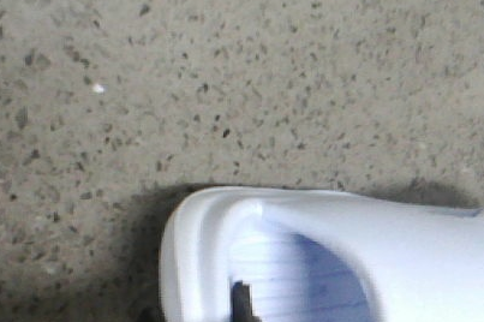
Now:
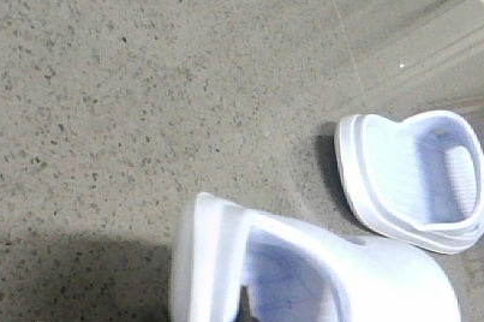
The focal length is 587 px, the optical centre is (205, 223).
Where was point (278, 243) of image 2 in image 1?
moved
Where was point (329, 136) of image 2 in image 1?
out of view
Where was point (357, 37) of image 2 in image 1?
out of view
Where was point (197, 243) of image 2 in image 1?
moved
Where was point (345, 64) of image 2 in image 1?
out of view
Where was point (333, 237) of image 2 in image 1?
moved
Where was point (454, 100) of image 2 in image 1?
out of view
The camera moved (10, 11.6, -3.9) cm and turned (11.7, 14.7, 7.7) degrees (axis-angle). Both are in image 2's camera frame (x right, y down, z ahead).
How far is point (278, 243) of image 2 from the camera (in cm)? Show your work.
Match in image 1: it moved, so can't triangulate
Depth by eye: about 15.5 cm
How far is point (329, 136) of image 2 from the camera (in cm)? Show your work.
Match in image 1: out of view, so can't triangulate
Depth by eye: about 40.6 cm
